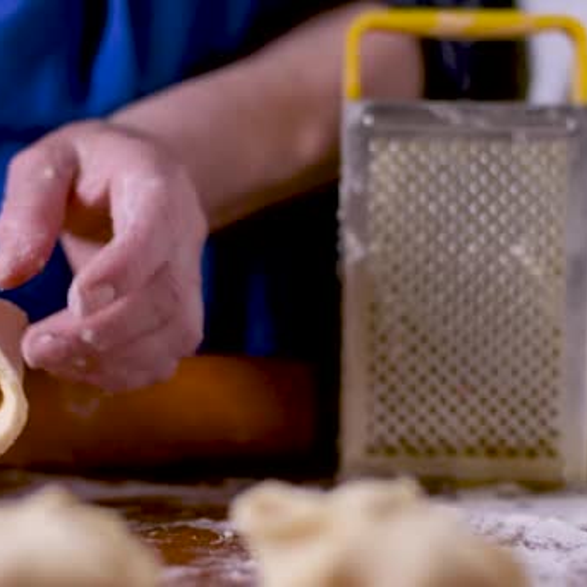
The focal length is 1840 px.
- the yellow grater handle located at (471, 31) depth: 0.88 meters
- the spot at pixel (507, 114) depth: 0.86 meters
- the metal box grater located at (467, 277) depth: 0.87 meters
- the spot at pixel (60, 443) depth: 0.90 meters
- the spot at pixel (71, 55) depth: 0.94 meters
